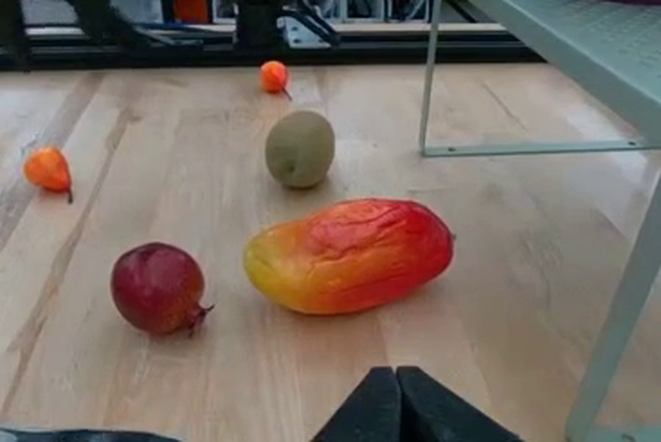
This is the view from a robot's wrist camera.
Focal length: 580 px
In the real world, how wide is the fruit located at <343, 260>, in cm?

6.2 centimeters or so.

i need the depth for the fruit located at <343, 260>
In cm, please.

Roughly 31.4 centimeters from the viewpoint.

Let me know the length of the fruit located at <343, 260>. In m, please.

Probably 0.115 meters.

